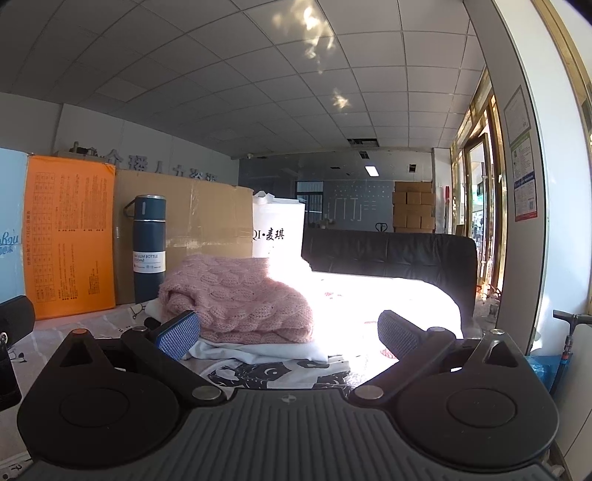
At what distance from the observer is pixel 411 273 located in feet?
5.414

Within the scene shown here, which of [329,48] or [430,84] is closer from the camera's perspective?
[329,48]

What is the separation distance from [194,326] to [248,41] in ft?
9.002

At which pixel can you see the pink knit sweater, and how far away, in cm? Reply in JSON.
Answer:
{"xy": [237, 296], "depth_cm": 33.5}

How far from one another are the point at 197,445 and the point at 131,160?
478.8cm

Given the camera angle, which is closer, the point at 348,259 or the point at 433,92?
the point at 348,259

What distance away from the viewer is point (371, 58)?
217.4 cm

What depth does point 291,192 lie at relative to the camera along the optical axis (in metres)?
5.643

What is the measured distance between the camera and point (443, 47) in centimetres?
172.0

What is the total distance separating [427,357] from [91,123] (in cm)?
456.8

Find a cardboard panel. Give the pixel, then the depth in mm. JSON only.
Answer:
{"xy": [207, 222], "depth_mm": 662}

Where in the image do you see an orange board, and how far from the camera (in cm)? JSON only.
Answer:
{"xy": [69, 241], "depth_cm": 37.9}

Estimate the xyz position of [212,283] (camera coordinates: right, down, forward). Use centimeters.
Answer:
(-9.4, 4.8, 33.9)

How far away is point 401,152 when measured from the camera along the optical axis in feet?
16.328

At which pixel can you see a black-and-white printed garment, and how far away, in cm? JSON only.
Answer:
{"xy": [274, 372], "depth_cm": 27.9}

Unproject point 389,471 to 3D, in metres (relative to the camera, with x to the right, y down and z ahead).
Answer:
(0.018, 0.039, 0.033)

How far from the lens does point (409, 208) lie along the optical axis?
3.713 metres

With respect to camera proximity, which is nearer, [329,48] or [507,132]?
[507,132]

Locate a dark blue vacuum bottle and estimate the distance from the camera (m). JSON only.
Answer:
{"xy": [149, 248], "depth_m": 0.465}

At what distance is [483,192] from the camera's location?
2875 millimetres

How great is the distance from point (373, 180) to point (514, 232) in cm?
441.2

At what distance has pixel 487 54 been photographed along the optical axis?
1021mm

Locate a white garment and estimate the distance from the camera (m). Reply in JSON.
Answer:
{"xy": [259, 352], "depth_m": 0.301}
